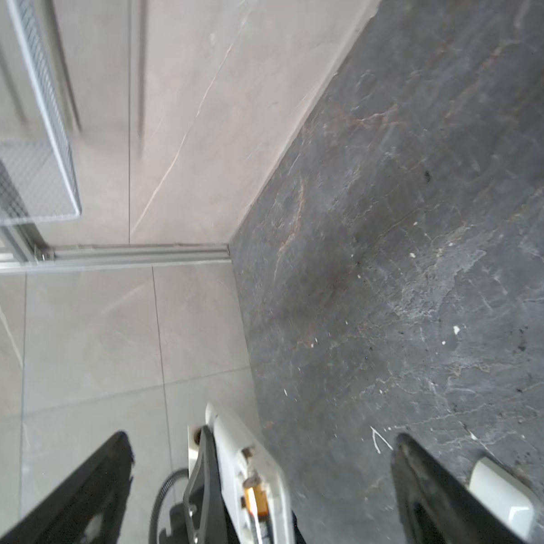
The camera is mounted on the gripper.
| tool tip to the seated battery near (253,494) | 0.061 m |
